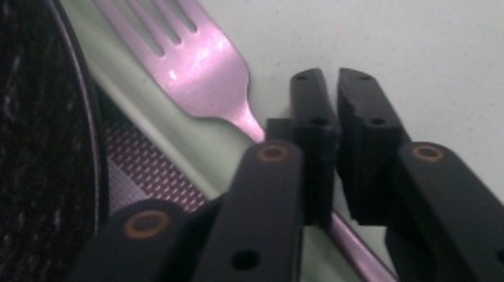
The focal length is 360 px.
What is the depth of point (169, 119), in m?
0.10
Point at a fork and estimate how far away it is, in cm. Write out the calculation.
Location: (189, 55)
Edge pixels: (136, 55), (199, 3)
Apparent size = √((199 - 136)² + (55 - 3)²) = 82 px
True size ≈ 2.4 cm
Depth = focal length · true size / apparent size = 360 · 2.4 / 82 = 10.5 cm
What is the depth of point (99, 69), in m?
0.10
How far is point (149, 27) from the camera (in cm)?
10.5
